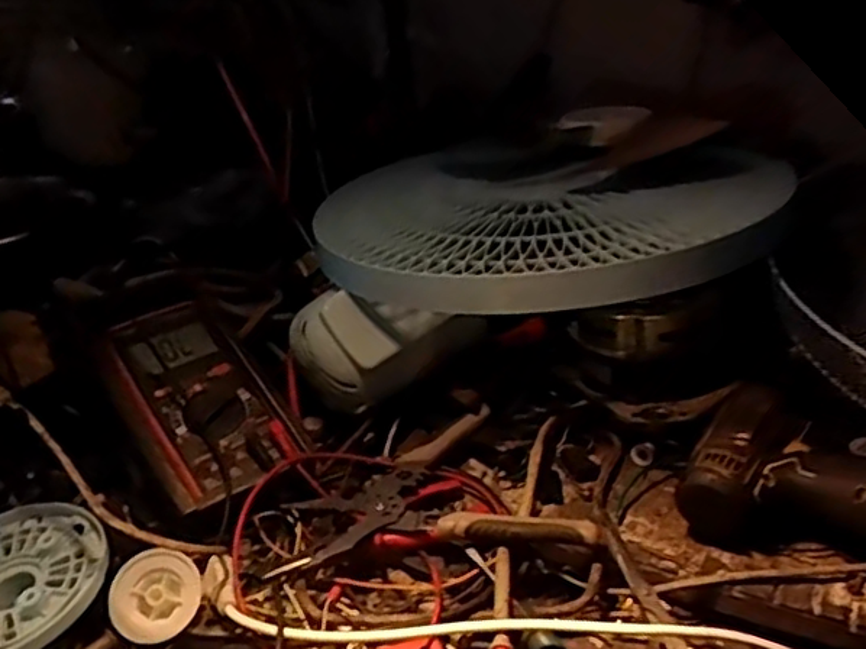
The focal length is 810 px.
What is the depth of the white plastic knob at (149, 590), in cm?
49.4
